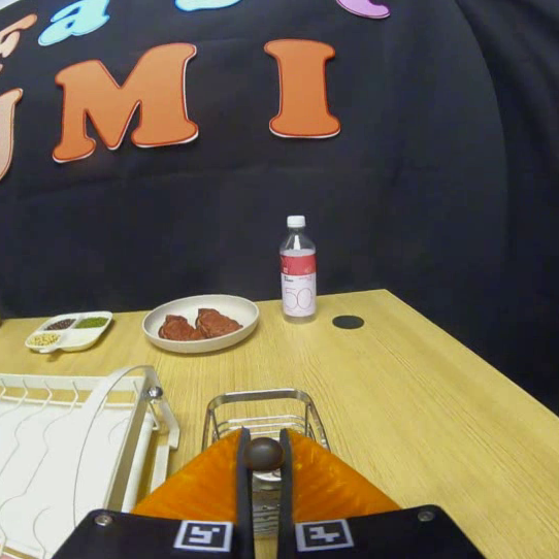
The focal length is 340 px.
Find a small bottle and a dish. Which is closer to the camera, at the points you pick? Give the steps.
Small bottle: pixel (296, 248), depth: about 52.7 cm
Dish: pixel (236, 307), depth: about 60.1 cm
Compare the depths: 52.7 < 60.1
Closer to the camera: small bottle
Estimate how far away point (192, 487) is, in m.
0.089
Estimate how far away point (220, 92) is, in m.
0.592
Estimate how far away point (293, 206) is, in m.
0.686
